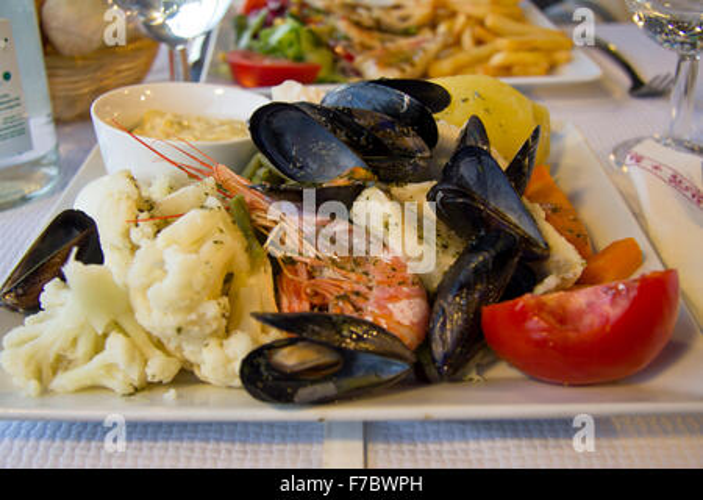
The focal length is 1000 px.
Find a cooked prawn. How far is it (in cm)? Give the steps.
Location: (325, 271)
Endpoints: (135, 136), (425, 333)
Apparent span = sqrt((425 - 135)**2 + (333 - 136)**2) = 351 px
Real span ~ 12.3 cm
Distance = focal length * real span / apparent span = 1000 * 12.3 / 351 = 35.0 cm
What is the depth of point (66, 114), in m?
0.57
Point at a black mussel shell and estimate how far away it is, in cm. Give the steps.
Location: (324, 360)
Endpoints: (241, 366), (411, 353)
Apparent span = sqrt((411 - 241)**2 + (366 - 353)**2) = 170 px
Real span ~ 5.3 cm
Distance = focal length * real span / apparent span = 1000 * 5.3 / 170 = 31.2 cm
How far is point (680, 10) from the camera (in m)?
0.49
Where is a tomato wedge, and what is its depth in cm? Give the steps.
Location: (586, 328)
Endpoints: (489, 344), (675, 314)
Apparent span = sqrt((675 - 489)**2 + (344 - 314)**2) = 188 px
Real span ~ 6.1 cm
Distance = focal length * real span / apparent span = 1000 * 6.1 / 188 = 32.4 cm
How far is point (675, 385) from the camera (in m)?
0.32
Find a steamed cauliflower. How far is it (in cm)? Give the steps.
Location: (202, 292)
Endpoints: (183, 216), (227, 385)
Apparent span = sqrt((227 - 183)**2 + (385 - 216)**2) = 175 px
Real span ~ 5.7 cm
Distance = focal length * real span / apparent span = 1000 * 5.7 / 175 = 32.6 cm
